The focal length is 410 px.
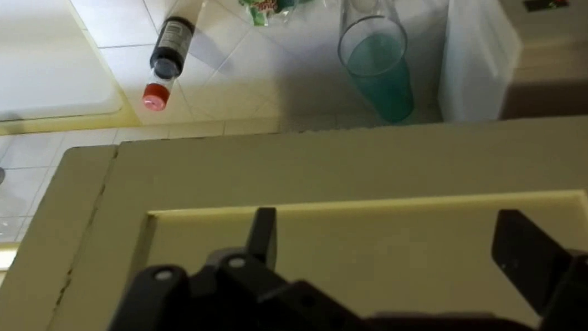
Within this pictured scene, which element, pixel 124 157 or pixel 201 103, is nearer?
pixel 124 157

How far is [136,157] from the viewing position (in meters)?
0.333

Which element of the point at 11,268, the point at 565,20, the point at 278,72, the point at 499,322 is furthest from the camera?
the point at 278,72

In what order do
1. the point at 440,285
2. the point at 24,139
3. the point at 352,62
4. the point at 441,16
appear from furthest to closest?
the point at 24,139, the point at 441,16, the point at 352,62, the point at 440,285

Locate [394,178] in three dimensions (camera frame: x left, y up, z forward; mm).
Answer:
(-73, -9, 292)

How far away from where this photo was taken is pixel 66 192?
1.034 ft

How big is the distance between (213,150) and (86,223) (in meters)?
0.105

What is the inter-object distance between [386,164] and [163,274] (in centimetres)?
22.2

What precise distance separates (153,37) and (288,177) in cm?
46.7

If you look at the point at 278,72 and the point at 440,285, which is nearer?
the point at 440,285

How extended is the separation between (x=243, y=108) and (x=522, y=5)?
1.631ft

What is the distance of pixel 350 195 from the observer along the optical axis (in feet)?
0.939

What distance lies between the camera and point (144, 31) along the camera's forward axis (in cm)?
65.1

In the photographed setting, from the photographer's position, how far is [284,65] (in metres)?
0.694

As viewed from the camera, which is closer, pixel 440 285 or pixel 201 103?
pixel 440 285

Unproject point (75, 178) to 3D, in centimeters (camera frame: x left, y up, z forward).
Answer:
(17.0, -1.0, 32.3)

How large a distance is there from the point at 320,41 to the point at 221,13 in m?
0.158

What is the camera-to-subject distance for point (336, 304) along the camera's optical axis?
0.090 m

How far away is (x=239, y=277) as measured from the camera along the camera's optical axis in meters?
0.108

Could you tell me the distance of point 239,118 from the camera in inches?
31.17

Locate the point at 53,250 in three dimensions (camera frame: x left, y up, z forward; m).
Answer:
(0.164, -0.059, 0.282)

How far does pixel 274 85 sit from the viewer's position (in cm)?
72.9

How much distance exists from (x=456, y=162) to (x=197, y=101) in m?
0.564
